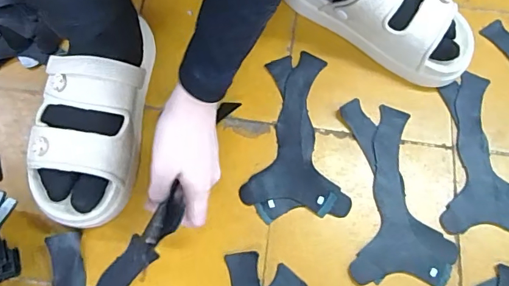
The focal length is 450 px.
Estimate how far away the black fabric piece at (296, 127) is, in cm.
52.5
